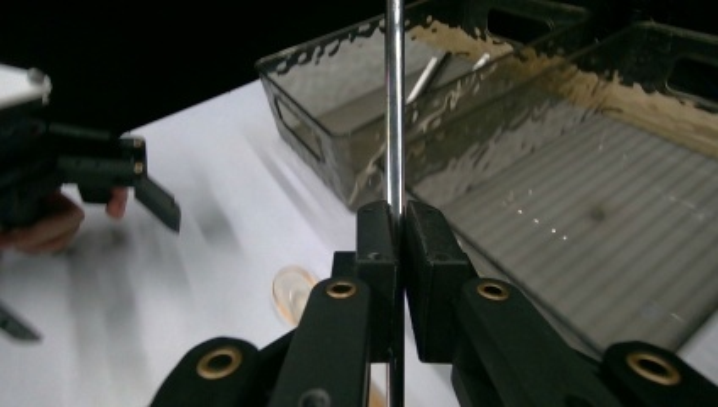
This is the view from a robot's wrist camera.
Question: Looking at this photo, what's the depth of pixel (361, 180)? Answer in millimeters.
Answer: ~266 mm

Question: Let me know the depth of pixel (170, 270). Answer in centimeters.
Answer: ~27.7 cm

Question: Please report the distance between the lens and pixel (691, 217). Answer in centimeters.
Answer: ~24.2 cm

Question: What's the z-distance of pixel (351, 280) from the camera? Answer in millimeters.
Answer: ~72 mm

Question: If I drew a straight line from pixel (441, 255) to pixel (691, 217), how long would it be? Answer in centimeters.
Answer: ~26.3 cm

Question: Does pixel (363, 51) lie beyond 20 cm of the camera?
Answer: yes

